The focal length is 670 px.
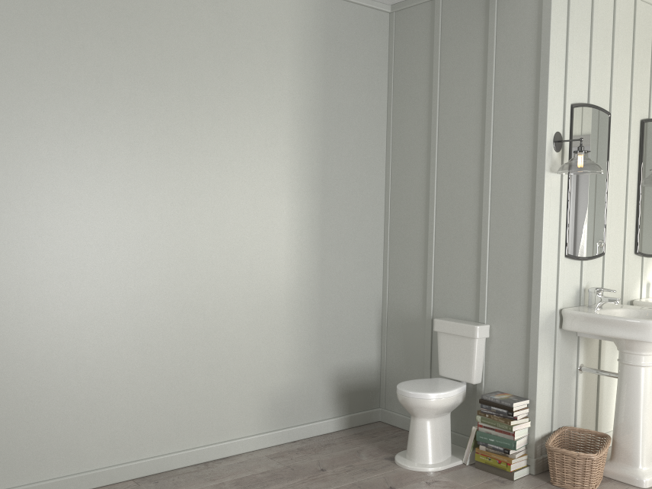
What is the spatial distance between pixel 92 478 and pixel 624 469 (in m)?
2.78

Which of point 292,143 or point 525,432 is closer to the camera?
point 525,432

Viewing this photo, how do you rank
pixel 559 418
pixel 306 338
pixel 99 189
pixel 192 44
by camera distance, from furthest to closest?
pixel 306 338 > pixel 559 418 > pixel 192 44 > pixel 99 189

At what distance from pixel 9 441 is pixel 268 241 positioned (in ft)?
5.65

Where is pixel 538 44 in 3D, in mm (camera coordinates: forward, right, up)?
(3681, 1130, 1067)

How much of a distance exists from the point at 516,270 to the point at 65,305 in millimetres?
2390

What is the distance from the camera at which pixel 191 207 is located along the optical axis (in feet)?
11.8

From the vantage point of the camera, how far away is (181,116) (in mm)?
3539

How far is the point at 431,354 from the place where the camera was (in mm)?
4257

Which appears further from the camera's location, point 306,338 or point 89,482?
point 306,338

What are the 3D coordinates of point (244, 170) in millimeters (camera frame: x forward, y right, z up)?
(3810, -461, 421)

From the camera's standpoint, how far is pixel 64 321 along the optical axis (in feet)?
10.4

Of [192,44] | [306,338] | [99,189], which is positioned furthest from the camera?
[306,338]

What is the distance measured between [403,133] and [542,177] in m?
1.07

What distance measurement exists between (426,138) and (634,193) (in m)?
1.33

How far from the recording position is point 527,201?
12.3ft

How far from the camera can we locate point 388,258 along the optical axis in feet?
14.9

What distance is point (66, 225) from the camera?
3.16m

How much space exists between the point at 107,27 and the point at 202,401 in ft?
6.60

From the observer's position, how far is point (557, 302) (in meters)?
3.78

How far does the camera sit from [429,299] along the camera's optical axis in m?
4.25

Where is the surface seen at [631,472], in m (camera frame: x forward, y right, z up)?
(3.63, 1.61, -1.21)

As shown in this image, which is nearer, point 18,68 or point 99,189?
point 18,68
